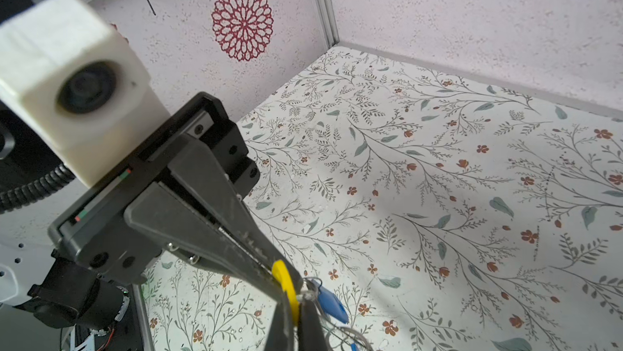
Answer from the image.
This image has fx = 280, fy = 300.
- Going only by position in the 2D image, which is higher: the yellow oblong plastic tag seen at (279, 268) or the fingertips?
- The yellow oblong plastic tag seen at (279, 268)
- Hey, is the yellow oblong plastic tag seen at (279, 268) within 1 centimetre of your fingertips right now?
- No
